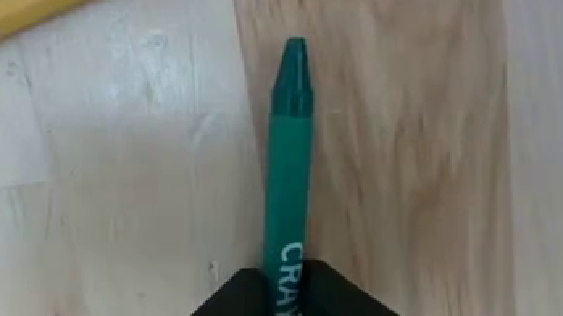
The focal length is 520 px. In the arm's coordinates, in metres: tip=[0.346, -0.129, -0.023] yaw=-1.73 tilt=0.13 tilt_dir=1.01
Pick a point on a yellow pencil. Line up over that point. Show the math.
Yellow pencil: at (10, 12)
Spot straight below the gripper: (287, 292)
Error right in the image ≈ -0.042 m
Error up in the image ≈ 0.055 m
Image right, in the arm's axes = (cos(yaw), sin(yaw)) = (cos(-1.73), sin(-1.73)) = (-0.159, -0.987)
Image up, in the arm's axes = (-sin(yaw), cos(yaw)) = (0.987, -0.159)
Move = error right × image right + error up × image up = -0.042 × (-0.159, -0.987) + 0.055 × (0.987, -0.159) = (0.061, 0.033) m
Target = tip + move = (0.346, -0.129) + (0.061, 0.033) = (0.407, -0.096) m
Length of the move = √(0.061² + 0.033²) = 0.069 m
Lined up to begin with (within 0.02 m)? 0.069 ≥ 0.02, so no
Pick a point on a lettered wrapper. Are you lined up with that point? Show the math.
Lettered wrapper: at (283, 270)
Spot straight below the gripper: (287, 292)
Error right in the image ≈ 0.000 m
Error up in the image ≈ 0.014 m
Image right, in the arm's axes = (cos(yaw), sin(yaw)) = (cos(-1.73), sin(-1.73)) = (-0.159, -0.987)
Image up, in the arm's axes = (-sin(yaw), cos(yaw)) = (0.987, -0.159)
Move = error right × image right + error up × image up = 0.000 × (-0.159, -0.987) + 0.014 × (0.987, -0.159) = (0.014, -0.002) m
Target = tip + move = (0.346, -0.129) + (0.014, -0.002) = (0.360, -0.131) m
Length of the move = √(0.014² + (-0.002)²) = 0.014 m
Lined up (within 0.02 m)? 0.014 < 0.02, so yes
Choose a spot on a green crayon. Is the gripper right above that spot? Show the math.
Green crayon: at (286, 182)
Spot straight below the gripper: (287, 292)
Error right in the image ≈ -0.001 m
Error up in the image ≈ 0.029 m
Image right, in the arm's axes = (cos(yaw), sin(yaw)) = (cos(-1.73), sin(-1.73)) = (-0.159, -0.987)
Image up, in the arm's axes = (-sin(yaw), cos(yaw)) = (0.987, -0.159)
Move = error right × image right + error up × image up = -0.001 × (-0.159, -0.987) + 0.029 × (0.987, -0.159) = (0.029, -0.004) m
Target = tip + move = (0.346, -0.129) + (0.029, -0.004) = (0.375, -0.133) m
Length of the move = √(0.029² + (-0.004)²) = 0.029 m
Lined up (within 0.02 m)? 0.029 ≥ 0.02, so no
